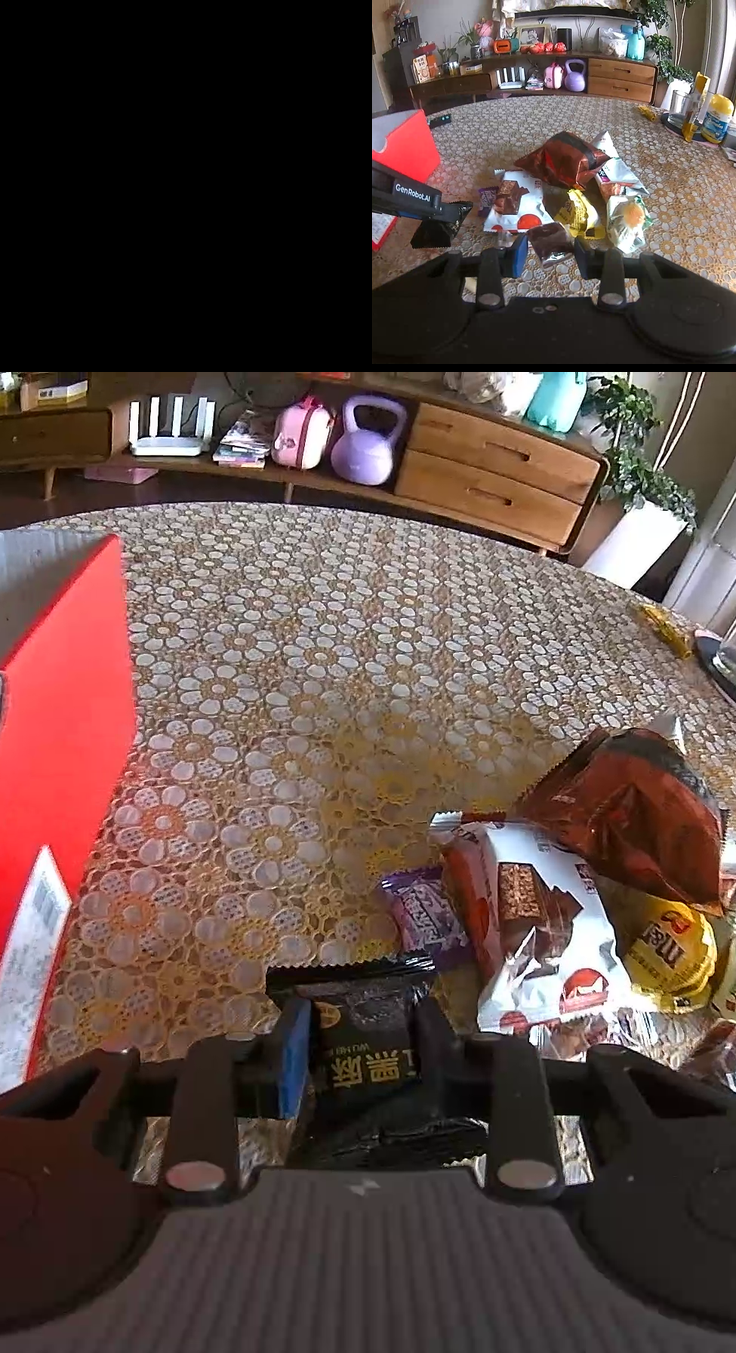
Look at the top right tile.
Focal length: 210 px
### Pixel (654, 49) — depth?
126.0 cm.

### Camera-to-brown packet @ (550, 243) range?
13.1 cm.

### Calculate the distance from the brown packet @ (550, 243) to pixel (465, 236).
14.5 cm.

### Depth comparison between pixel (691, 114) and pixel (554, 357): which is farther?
Pixel (691, 114).

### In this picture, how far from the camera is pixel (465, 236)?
22.9 cm.

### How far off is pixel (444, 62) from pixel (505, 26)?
91.9 cm.

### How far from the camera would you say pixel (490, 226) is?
22.0 cm.

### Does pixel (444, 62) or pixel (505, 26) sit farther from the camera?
Pixel (444, 62).

